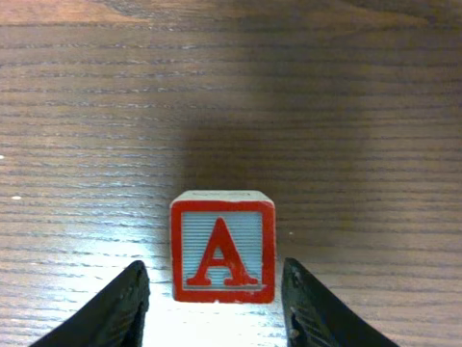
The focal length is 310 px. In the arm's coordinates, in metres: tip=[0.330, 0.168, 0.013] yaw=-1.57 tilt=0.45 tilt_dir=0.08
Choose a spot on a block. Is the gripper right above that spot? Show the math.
Block: at (223, 220)
Going straight down, the gripper lands at: (208, 286)
Gap right in the picture ≈ 0.004 m
Gap up in the picture ≈ 0.021 m
Picture right, in the arm's axes = (cos(yaw), sin(yaw)) = (cos(-1.57), sin(-1.57)) = (0.001, -1.000)
Picture up, in the arm's axes = (-sin(yaw), cos(yaw)) = (1.000, 0.001)
Move = gap right · picture right + gap up · picture up = 0.004 · (0.001, -1.000) + 0.021 · (1.000, 0.001) = (0.021, -0.004) m
New position = tip + move = (0.330, 0.168) + (0.021, -0.004) = (0.351, 0.164) m
Length of the move = √(0.021² + (-0.004)²) = 0.021 m
Lined up (within 0.02 m)? 0.021 ≥ 0.02, so no
